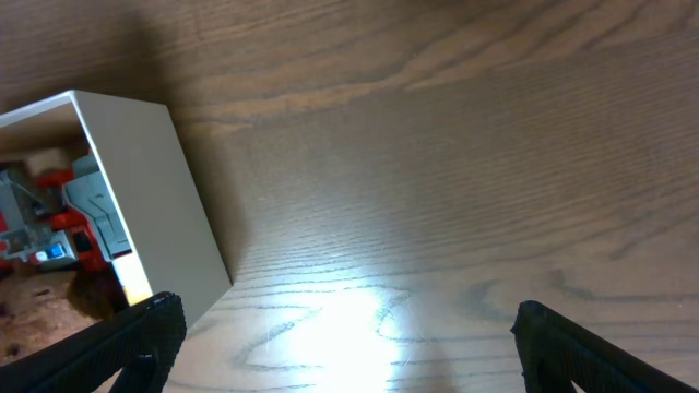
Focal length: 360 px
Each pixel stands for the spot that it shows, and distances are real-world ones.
**Question:** How far apart, point to point, are the spot at (x=629, y=52) and the spot at (x=149, y=283)? Use a full sentence.
**Answer:** The distance of the spot at (x=629, y=52) from the spot at (x=149, y=283) is about 39.9 cm.

**Question:** Which lies at a shorter distance from the camera: the spot at (x=149, y=283) or the spot at (x=246, y=259)? Use a full sentence.
**Answer:** Checking the spot at (x=149, y=283) against the spot at (x=246, y=259), the one with less depth is the spot at (x=149, y=283).

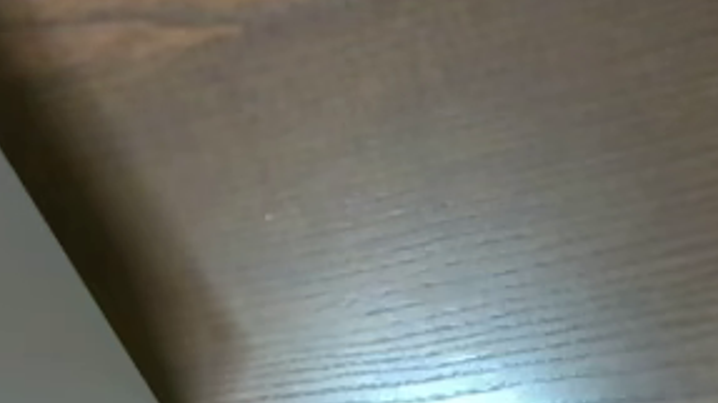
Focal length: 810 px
**Question:** How far apart, point to point, are the spot at (x=91, y=306) and the spot at (x=73, y=269)? Use a full sentence.
**Answer:** The distance of the spot at (x=91, y=306) from the spot at (x=73, y=269) is about 1.6 cm.

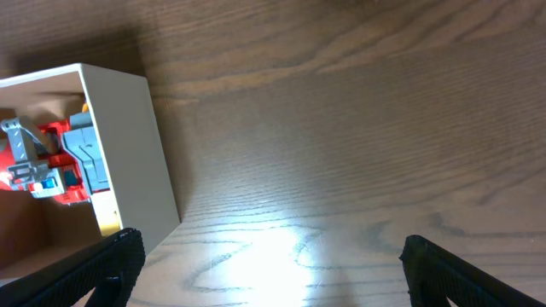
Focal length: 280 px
**Question:** How far apart, point to point, are the spot at (x=282, y=283) and the spot at (x=322, y=135)? Use a full sentence.
**Answer:** The distance of the spot at (x=282, y=283) from the spot at (x=322, y=135) is about 19.0 cm.

